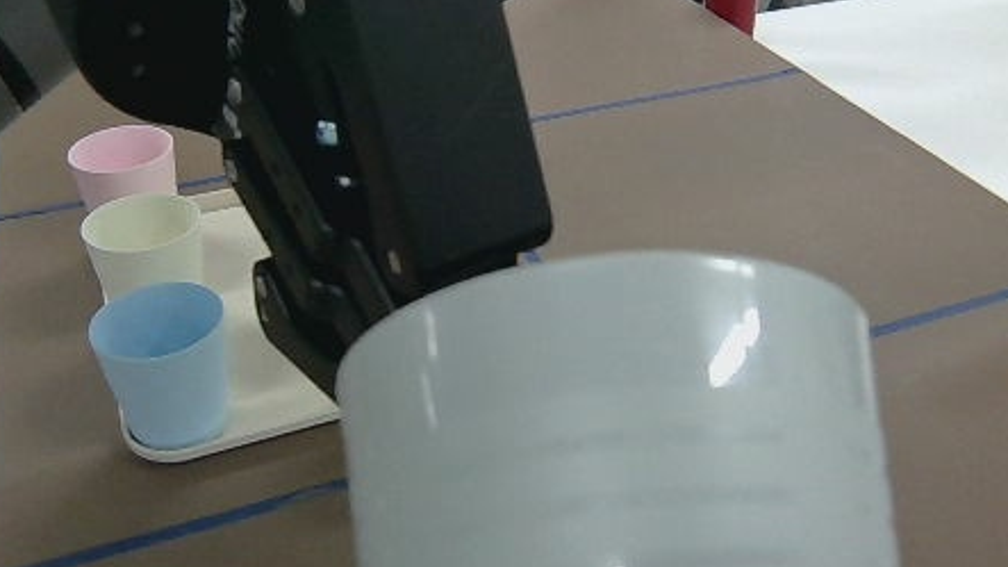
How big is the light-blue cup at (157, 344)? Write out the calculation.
True size ≈ 9.9 cm
Edge pixels: (154, 286), (165, 450)
Size in pixels = √((165 − 154)² + (450 − 286)²) = 164 px
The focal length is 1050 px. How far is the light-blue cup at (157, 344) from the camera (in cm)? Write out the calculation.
Depth = focal length × true size / size in pixels = 1050 × 9.9 / 164 = 63.4 cm
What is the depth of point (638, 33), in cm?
122.0
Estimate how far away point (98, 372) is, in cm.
71.1
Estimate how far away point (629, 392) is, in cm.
14.7
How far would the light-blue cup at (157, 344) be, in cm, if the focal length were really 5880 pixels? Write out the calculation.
Depth = focal length × true size / size in pixels = 5880 × 9.9 / 164 = 355.0 cm
